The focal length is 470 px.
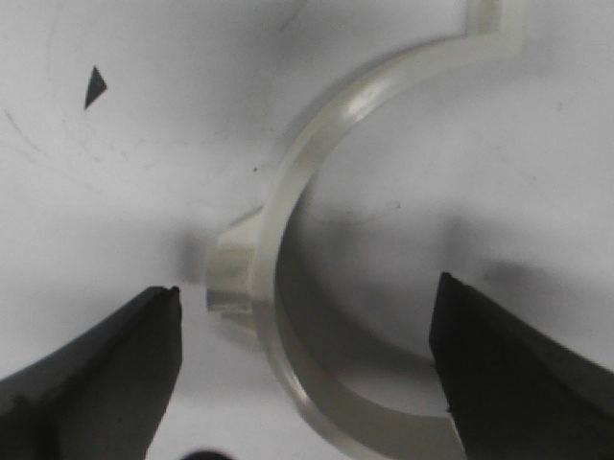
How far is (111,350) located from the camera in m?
0.083

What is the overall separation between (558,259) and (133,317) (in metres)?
0.117

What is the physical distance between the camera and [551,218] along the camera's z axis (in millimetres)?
135

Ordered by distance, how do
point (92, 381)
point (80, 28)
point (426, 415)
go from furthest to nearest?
point (426, 415), point (80, 28), point (92, 381)

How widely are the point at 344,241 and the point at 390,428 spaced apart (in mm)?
61

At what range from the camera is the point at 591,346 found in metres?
0.147

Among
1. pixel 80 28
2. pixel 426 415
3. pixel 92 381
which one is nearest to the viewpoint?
pixel 92 381

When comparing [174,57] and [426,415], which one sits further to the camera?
[426,415]

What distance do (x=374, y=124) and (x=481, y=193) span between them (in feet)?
0.119

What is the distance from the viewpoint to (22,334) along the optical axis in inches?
5.39

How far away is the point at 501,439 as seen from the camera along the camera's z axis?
8.8 centimetres

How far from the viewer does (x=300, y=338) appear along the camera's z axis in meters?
0.142

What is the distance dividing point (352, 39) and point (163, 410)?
100 mm

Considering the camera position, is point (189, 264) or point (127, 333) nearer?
point (127, 333)

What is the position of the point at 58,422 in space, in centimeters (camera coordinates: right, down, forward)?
(-3.4, 2.9, 6.5)

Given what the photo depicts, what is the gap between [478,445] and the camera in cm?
9.6

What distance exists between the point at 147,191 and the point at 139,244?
0.016 metres

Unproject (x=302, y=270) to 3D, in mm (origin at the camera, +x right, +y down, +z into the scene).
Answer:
(-1, 18, 136)

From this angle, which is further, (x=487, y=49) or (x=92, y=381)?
(x=487, y=49)

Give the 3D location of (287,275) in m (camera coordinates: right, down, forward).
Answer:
(-0.006, 0.019, 0.136)

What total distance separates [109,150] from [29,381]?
0.068 meters

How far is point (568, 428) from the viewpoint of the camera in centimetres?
6.9

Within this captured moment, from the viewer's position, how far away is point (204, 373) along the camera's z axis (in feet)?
0.469
